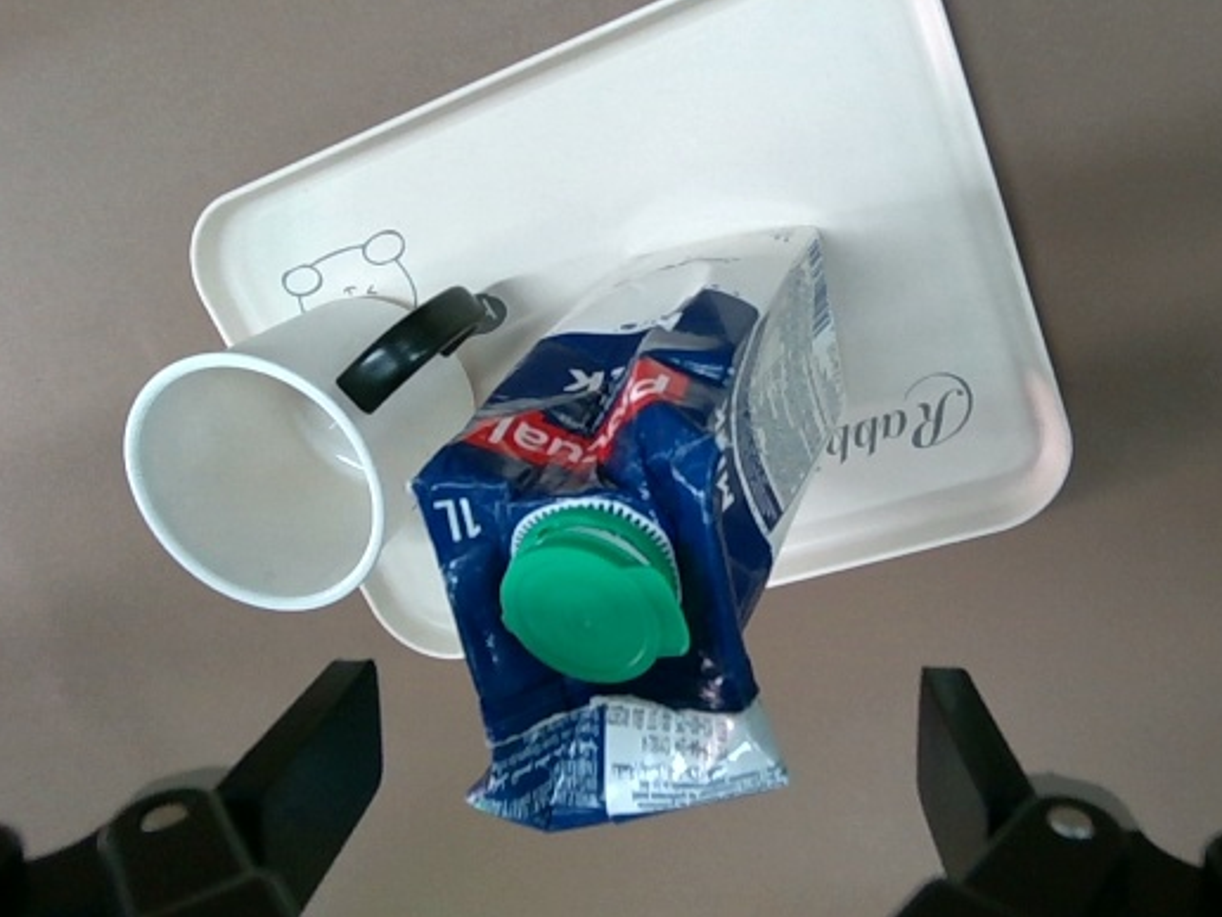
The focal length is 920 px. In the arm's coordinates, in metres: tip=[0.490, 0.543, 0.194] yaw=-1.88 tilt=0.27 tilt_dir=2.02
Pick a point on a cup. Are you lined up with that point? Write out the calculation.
Cup: pixel (273, 449)
Where the gripper would land: (662, 679)
Offset right in the picture ≈ -0.205 m
Offset up in the picture ≈ -0.038 m, after correcting for the viewing angle (in raw pixels, the point is above the landing spot)
Picture right, in the arm's axes = (cos(yaw), sin(yaw)) = (cos(-1.88), sin(-1.88)) = (-0.304, -0.953)
Picture up, in the arm's axes = (-sin(yaw), cos(yaw)) = (0.953, -0.304)
Move = offset right × picture right + offset up × picture up = -0.205 × (-0.304, -0.953) + (-0.038) × (0.953, -0.304) = (0.026, 0.207) m
New position = tip + move = (0.490, 0.543) + (0.026, 0.207) = (0.516, 0.750) m
Distance to move = √(0.026² + 0.207²) = 0.209 m
Lined up (within 0.02 m)? 0.209 ≥ 0.02, so no
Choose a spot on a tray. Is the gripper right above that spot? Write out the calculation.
Tray: pixel (789, 91)
Where the gripper would land: (662, 679)
Offset right in the picture ≈ 0.001 m
Offset up in the picture ≈ 0.098 m
Picture right, in the arm's axes = (cos(yaw), sin(yaw)) = (cos(-1.88), sin(-1.88)) = (-0.304, -0.953)
Picture up, in the arm's axes = (-sin(yaw), cos(yaw)) = (0.953, -0.304)
Move = offset right × picture right + offset up × picture up = 0.001 × (-0.304, -0.953) + 0.098 × (0.953, -0.304) = (0.093, -0.031) m
New position = tip + move = (0.490, 0.543) + (0.093, -0.031) = (0.583, 0.512) m
Distance to move = √(0.093² + (-0.031)²) = 0.098 m
Lined up (within 0.02 m)? 0.098 ≥ 0.02, so no
